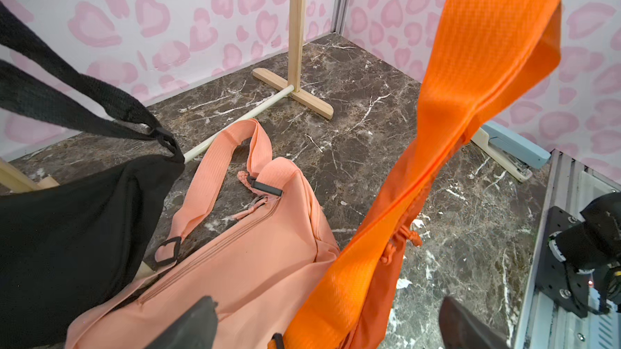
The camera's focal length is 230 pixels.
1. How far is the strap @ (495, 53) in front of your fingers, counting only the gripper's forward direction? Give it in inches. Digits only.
1.8
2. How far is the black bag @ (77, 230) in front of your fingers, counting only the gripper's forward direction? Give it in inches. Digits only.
4.6
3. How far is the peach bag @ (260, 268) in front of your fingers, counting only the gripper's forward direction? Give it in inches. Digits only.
6.3
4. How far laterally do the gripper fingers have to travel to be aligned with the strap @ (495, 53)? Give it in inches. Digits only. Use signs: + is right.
2.8
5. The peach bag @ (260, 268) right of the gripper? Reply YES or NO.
NO
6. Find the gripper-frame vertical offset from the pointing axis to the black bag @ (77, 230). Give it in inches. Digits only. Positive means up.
-2.3
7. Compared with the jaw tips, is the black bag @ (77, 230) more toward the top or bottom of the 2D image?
top
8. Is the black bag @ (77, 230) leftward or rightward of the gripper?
left
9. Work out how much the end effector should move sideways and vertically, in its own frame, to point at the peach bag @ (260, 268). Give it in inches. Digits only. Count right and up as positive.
[-3.4, -5.9]
